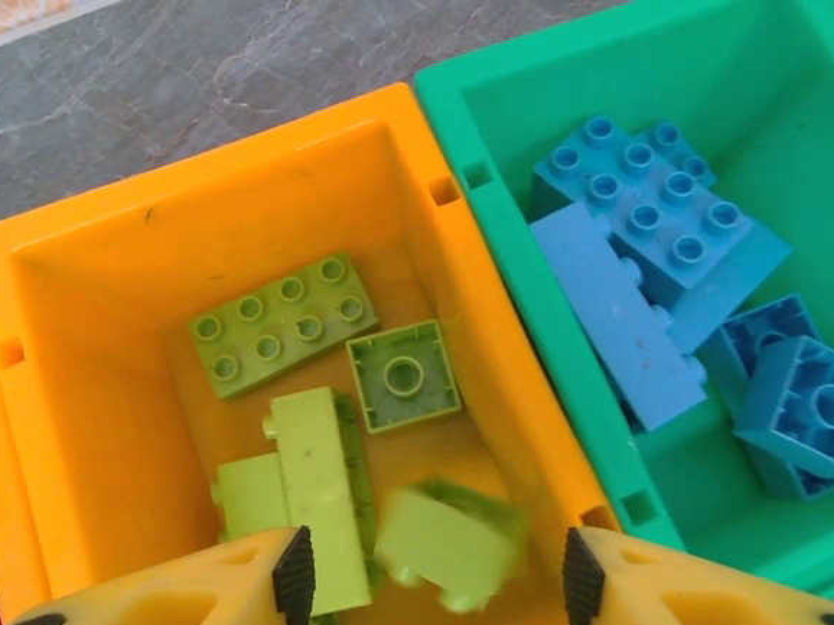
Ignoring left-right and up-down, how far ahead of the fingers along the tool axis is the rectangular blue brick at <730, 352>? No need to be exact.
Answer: Approximately 10 centimetres.
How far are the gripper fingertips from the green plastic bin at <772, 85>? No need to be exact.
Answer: 18 centimetres from the fingertips.
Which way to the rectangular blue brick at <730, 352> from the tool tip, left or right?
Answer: Right!
